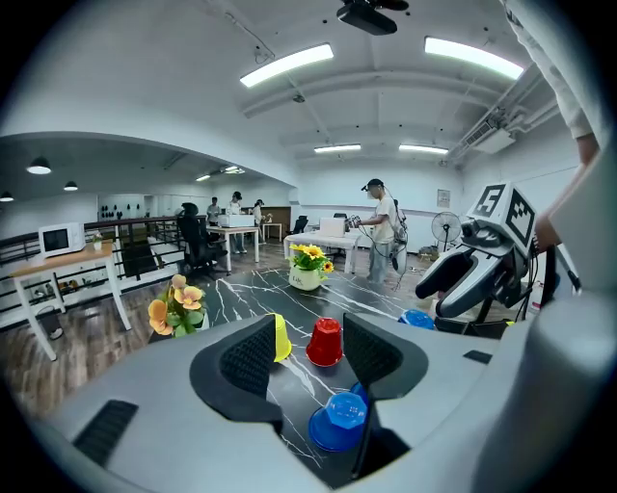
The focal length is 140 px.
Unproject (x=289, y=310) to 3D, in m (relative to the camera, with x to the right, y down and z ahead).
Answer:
(-0.057, 0.201, 0.417)

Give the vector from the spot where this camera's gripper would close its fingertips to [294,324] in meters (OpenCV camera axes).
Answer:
(-0.045, 0.160, 0.249)

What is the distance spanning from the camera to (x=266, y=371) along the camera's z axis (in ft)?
0.238

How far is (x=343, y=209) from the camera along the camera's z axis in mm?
5067

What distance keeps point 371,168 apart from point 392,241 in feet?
12.887

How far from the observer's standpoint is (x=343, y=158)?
15.207 feet

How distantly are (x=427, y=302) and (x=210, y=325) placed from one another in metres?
2.523

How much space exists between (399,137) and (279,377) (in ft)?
16.506

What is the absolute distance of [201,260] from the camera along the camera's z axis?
5.865 ft

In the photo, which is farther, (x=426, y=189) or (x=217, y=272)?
(x=426, y=189)

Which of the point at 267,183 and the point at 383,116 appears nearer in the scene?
the point at 383,116

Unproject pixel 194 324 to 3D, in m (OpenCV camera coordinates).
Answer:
(-0.198, 0.139, 0.196)

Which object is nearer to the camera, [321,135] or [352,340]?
[352,340]

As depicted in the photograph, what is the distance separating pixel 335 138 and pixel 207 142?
3363 millimetres

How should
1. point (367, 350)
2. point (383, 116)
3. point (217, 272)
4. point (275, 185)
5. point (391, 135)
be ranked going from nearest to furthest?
point (367, 350) → point (217, 272) → point (383, 116) → point (391, 135) → point (275, 185)

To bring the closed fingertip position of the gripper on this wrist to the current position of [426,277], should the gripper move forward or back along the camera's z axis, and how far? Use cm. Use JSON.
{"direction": "forward", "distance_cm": 8.0}

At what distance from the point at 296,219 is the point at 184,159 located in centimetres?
489.0

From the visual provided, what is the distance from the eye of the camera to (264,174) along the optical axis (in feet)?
12.678

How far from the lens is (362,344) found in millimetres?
69

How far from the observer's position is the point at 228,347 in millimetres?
50

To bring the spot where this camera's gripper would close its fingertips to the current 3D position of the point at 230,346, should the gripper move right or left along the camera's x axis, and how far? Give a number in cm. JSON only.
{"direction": "left", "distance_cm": 4.2}

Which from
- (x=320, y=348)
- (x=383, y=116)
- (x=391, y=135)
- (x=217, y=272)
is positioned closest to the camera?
(x=320, y=348)

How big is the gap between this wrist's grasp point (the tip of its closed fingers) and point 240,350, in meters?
0.068

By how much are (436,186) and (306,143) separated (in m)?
4.487

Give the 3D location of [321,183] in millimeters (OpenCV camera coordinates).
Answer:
(484, -2271, 5179)

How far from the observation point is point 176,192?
4199 millimetres

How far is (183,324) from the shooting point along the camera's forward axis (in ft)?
0.603
